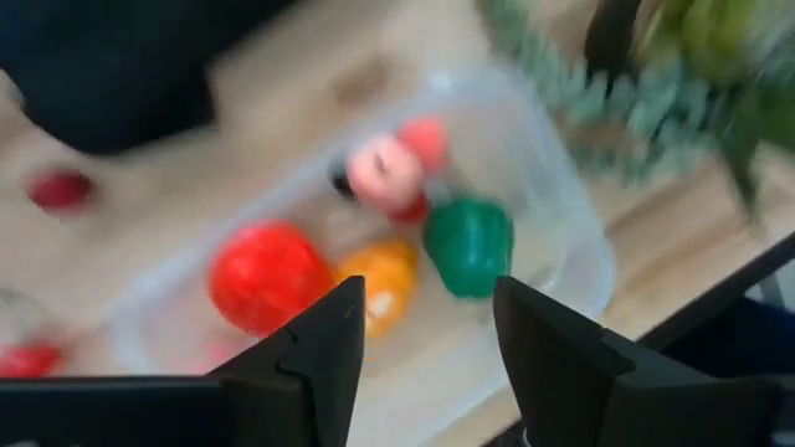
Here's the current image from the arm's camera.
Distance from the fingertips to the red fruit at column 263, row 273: 3.7 inches.
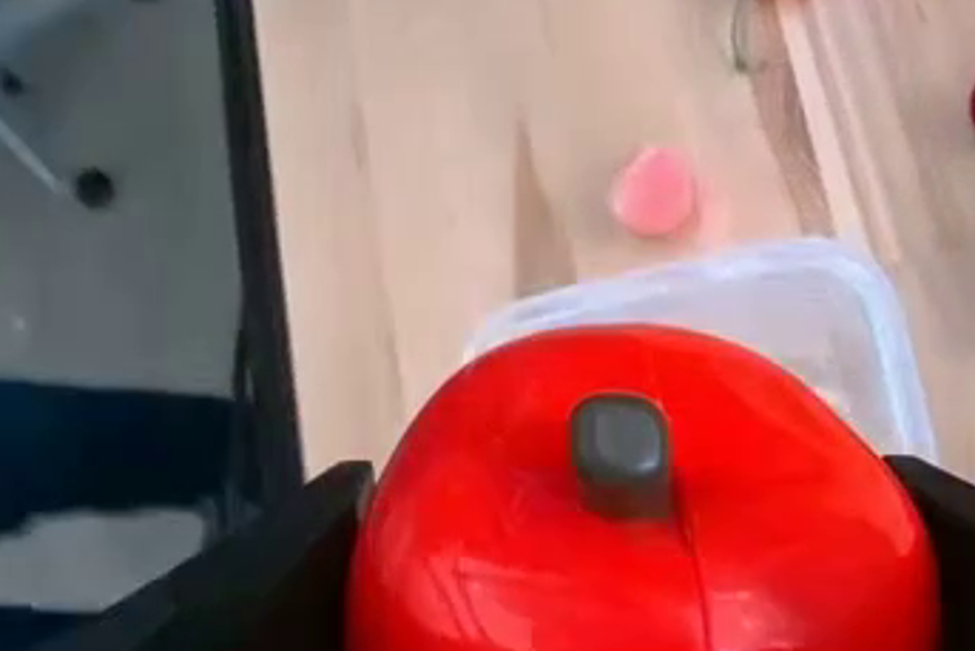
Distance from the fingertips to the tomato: 1.3 inches.
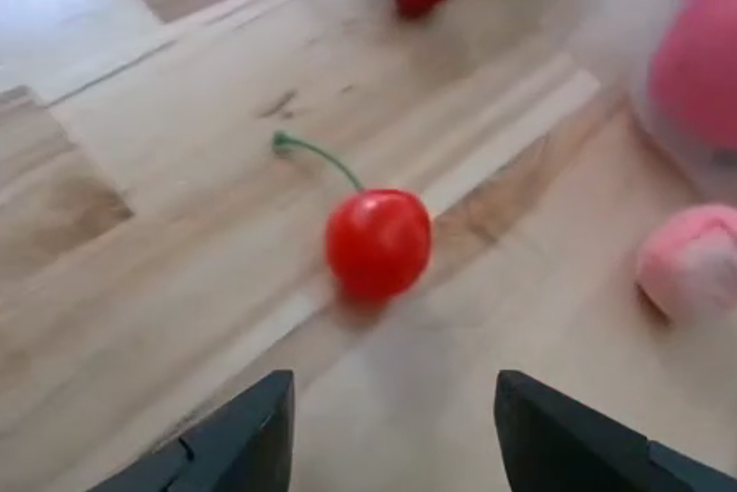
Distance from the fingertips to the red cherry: 1.3 inches.
